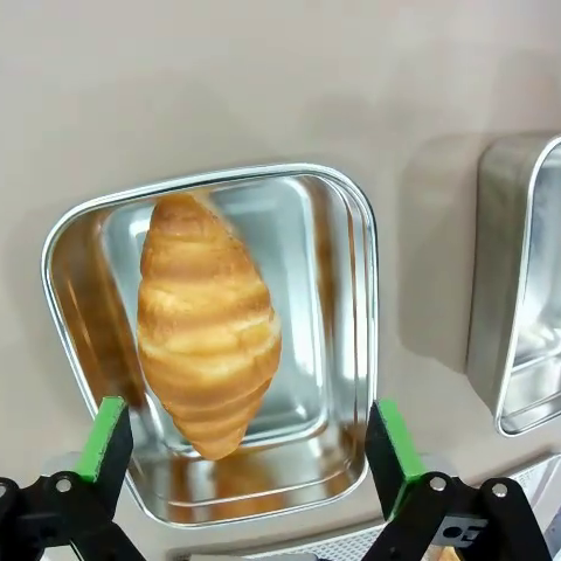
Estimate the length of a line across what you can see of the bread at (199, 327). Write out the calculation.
Actual size ~ 6.5 cm
Edge pixels: (137, 327), (279, 327)
Size in pixels = 279 - 137 = 142 px
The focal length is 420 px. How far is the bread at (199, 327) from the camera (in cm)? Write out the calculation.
Distance = focal length * actual size / size in pixels = 420 * 6.5 / 142 = 19.2 cm
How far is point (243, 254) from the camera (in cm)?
18.9
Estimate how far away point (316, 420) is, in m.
0.249
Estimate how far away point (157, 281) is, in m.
0.177
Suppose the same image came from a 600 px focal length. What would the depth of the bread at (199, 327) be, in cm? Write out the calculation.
Distance = focal length * actual size / size in pixels = 600 * 6.5 / 142 = 27.5 cm
